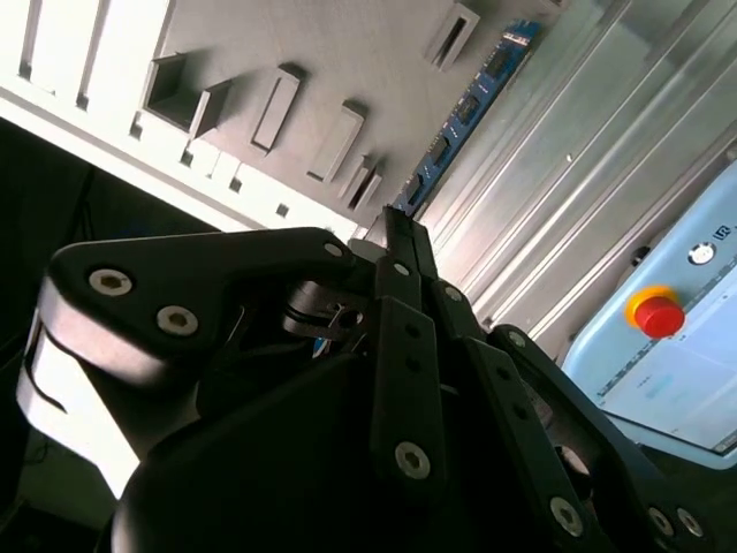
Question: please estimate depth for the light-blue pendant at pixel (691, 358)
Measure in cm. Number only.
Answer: 36.0

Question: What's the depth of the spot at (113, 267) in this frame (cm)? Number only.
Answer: 7.7

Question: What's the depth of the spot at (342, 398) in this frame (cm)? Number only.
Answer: 8.0

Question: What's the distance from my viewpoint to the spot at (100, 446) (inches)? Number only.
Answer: 2.9

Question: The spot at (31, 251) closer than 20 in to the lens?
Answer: No

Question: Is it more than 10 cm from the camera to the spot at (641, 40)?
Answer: Yes

